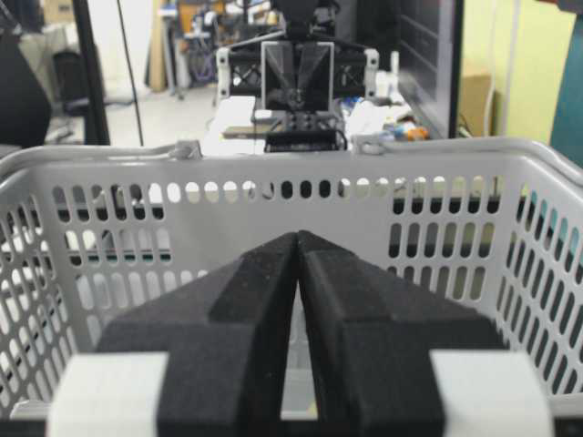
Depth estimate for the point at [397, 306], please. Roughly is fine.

Looks like 9 centimetres.

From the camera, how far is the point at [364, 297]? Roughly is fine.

It's 10 centimetres away.

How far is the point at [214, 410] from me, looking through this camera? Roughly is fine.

Maybe 8 centimetres.

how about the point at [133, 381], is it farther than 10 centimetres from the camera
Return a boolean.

false

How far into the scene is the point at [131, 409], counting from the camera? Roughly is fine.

Somewhere near 7 centimetres.

